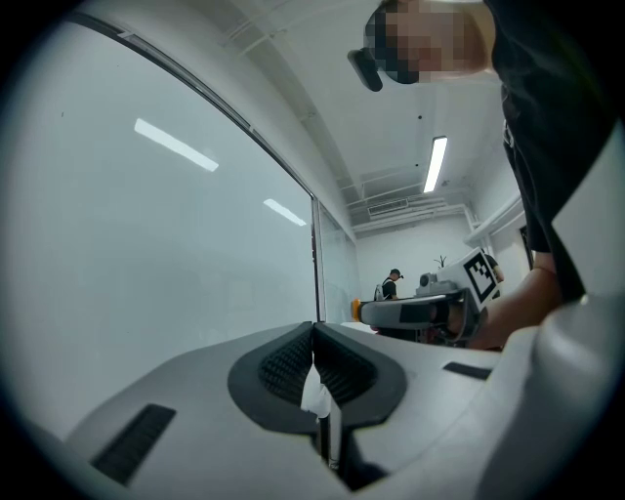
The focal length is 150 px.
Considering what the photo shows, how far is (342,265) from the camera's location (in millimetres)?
2208

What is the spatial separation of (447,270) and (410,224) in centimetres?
392.8

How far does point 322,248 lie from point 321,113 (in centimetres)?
183.6

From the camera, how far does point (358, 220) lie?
3668 mm

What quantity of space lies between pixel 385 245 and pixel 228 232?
372.7cm

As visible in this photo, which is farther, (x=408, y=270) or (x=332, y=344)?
(x=408, y=270)

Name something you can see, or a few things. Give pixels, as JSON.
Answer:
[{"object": "small white scrap", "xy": [316, 393]}]

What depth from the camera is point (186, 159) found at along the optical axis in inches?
8.13

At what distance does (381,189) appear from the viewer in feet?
10.126

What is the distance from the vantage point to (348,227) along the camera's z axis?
306.3 centimetres

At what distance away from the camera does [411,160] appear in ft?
7.338

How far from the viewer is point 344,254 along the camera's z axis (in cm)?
243.8

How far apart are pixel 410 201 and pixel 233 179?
3.803 meters

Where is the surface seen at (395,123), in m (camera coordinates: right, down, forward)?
(1.235, -1.888, 1.620)

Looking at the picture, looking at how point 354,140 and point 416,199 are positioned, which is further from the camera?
point 416,199

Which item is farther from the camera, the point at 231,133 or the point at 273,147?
the point at 273,147

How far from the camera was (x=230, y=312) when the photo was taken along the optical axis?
0.255 meters

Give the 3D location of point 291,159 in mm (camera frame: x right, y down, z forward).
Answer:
(-208, -920, 1355)
